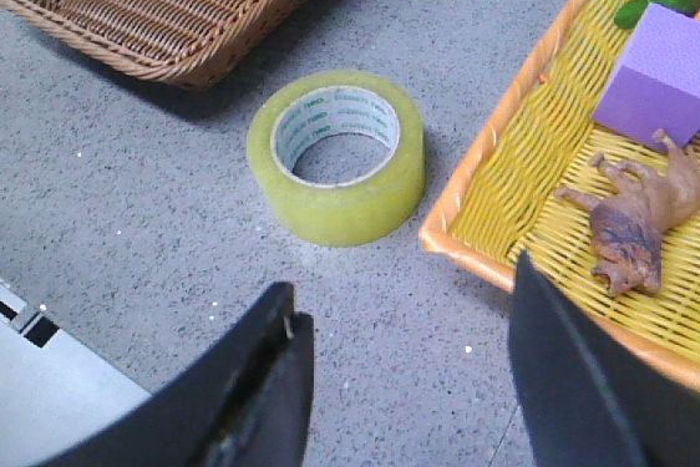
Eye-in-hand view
To center on the tape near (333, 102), the arm must translate left.
The lateral offset of the purple block from the gripper fingertips is 6.2 inches right.
